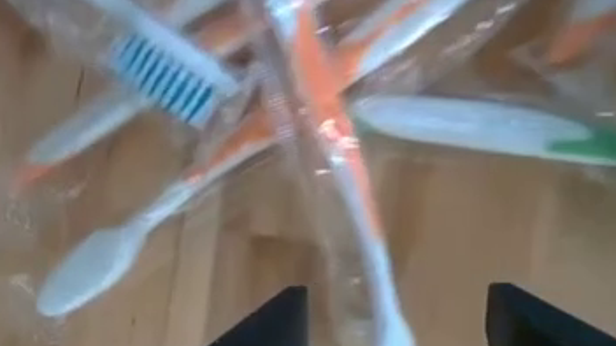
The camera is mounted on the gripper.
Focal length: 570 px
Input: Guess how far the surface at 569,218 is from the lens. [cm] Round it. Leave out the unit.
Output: 15
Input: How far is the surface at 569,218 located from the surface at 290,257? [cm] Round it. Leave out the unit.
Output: 8
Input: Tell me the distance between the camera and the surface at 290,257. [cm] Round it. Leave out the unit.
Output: 16
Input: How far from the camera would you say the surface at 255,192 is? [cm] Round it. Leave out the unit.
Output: 16
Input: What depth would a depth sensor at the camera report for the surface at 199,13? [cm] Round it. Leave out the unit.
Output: 15
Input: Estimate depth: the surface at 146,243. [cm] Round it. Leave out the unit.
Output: 17
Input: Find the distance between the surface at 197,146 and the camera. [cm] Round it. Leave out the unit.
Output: 15
